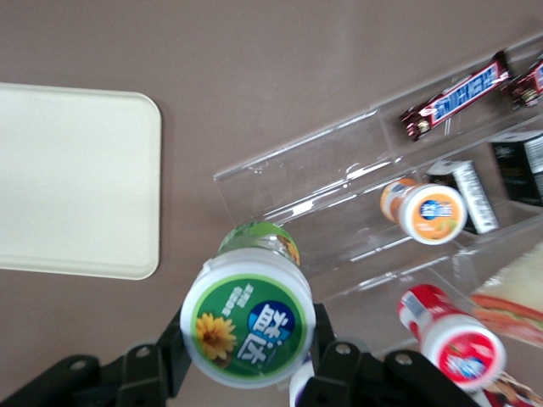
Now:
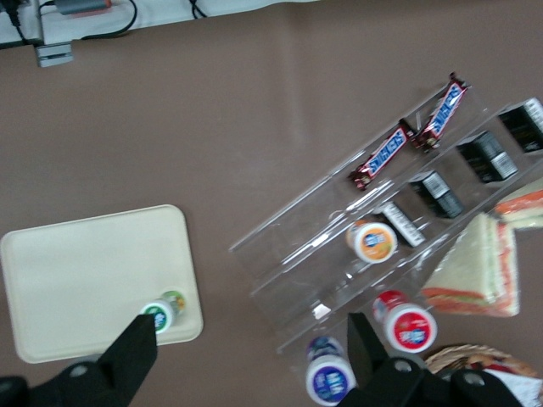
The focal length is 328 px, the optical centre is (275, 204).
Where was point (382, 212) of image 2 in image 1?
[451, 174]
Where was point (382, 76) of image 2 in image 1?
out of view
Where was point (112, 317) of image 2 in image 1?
[41, 228]
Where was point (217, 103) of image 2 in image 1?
out of view
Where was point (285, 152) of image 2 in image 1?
[321, 61]
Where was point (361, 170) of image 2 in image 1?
[422, 111]
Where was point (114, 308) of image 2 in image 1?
[45, 216]
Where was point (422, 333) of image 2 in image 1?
[482, 364]
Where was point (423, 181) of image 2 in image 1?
[525, 142]
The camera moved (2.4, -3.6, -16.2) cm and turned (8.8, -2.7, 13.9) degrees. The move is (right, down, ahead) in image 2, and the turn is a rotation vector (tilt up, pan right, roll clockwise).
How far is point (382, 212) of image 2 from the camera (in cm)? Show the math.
In image 1: (451, 174)
Lens distortion: small
With the camera's turn undone = (451, 174) rotated by (-8.8, 2.7, -13.9) degrees = (462, 180)
Disparity in x = 462 - 382 = 80 px
Pixels from centre = 462 - 275 = 187 px
Depth = (focal length · move right - pixels from centre · move ahead) / disparity = (328 · 2.4 - 187 · (-16.2)) / 80 = (787.2 - (-3029.4)) / 80 = 3816.6 / 80 = 47.7 cm
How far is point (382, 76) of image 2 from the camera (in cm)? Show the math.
In image 1: out of view, so can't triangulate
Depth ≈ 60.4 cm
